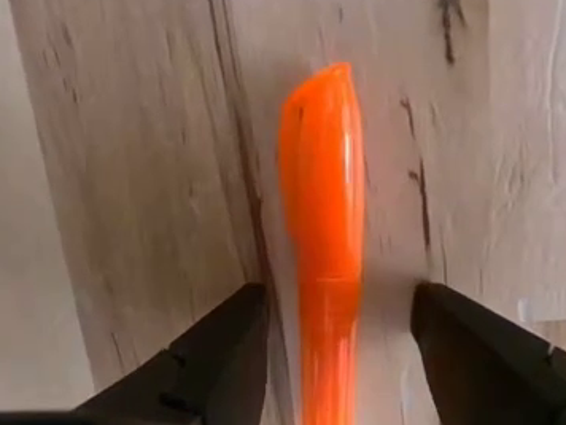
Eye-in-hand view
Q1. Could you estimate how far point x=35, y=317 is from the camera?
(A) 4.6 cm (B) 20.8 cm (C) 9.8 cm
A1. (C)

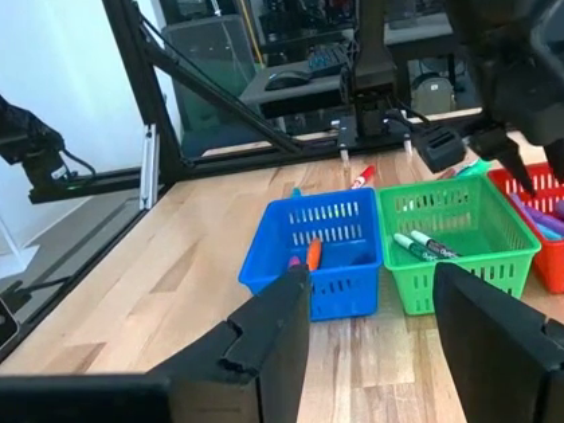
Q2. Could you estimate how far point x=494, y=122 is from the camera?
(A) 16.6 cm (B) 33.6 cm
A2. (B)

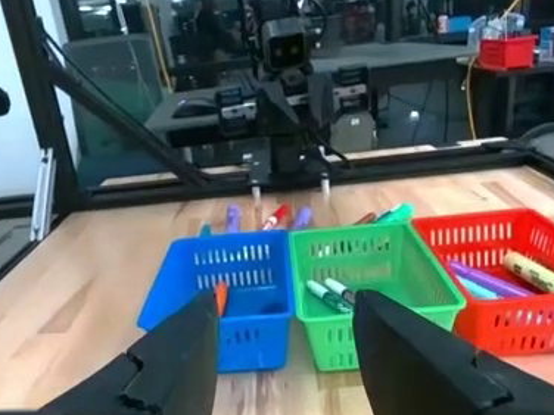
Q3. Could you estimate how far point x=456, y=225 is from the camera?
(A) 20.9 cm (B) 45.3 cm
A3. (B)

